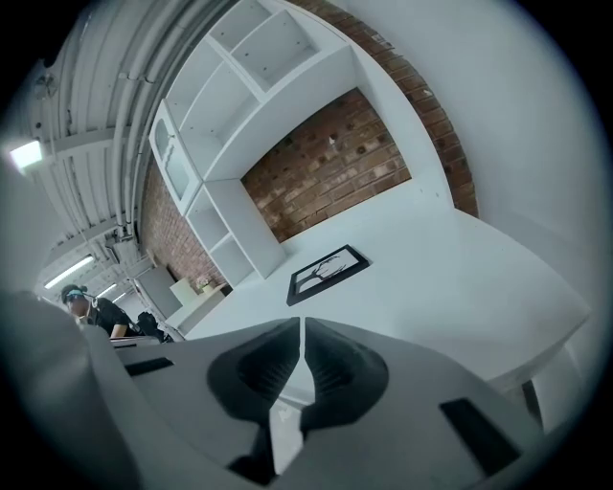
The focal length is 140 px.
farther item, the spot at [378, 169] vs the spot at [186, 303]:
The spot at [186, 303].
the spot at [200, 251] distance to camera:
1.294m.
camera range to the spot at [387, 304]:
0.183m.
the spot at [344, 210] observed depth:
0.682m.
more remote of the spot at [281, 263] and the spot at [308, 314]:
The spot at [281, 263].
